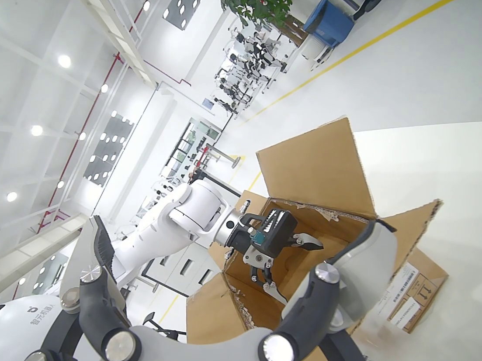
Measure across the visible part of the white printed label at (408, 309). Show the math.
Real span ≈ 4.4 cm
Endpoints: (395, 325), (416, 301)
Span in pixels = √((416 - 395)² + (325 - 301)²) = 32 px
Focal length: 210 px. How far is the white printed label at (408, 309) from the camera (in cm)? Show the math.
Depth = focal length × real span / span in pixels = 210 × 4.4 / 32 = 28.9 cm
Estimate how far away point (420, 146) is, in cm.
41.0
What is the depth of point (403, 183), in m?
0.41
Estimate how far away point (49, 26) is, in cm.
260.1
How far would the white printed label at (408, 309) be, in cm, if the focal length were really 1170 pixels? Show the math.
Depth = focal length × real span / span in pixels = 1170 × 4.4 / 32 = 160.9 cm
